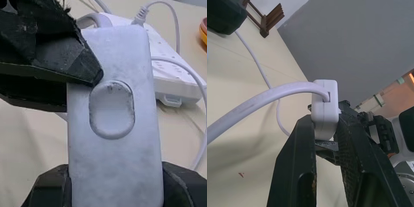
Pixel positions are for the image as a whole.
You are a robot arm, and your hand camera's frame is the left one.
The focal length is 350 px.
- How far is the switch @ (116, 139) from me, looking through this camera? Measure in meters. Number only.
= 0.092
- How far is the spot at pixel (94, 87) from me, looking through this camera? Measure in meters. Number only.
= 0.096
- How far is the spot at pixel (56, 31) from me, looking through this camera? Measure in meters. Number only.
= 0.099
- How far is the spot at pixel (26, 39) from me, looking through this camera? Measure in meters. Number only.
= 0.096
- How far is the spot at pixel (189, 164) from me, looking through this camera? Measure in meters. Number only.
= 0.326
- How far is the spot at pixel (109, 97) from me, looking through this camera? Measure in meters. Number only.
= 0.094
